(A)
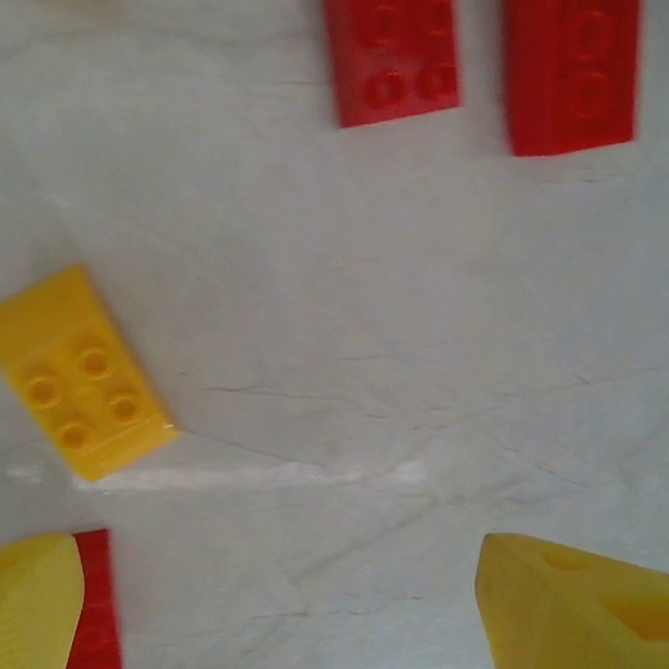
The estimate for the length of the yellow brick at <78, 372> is 60 millimeters.
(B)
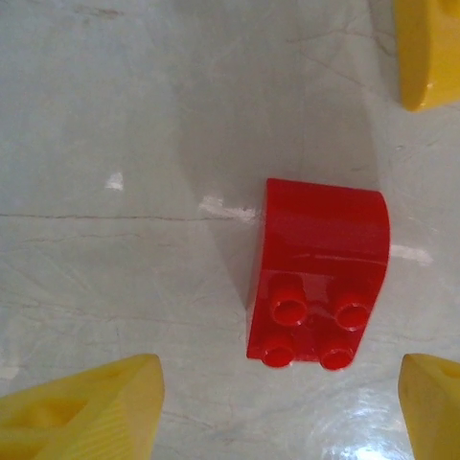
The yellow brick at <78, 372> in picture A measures 31 millimeters across.
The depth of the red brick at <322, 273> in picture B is 91 millimeters.
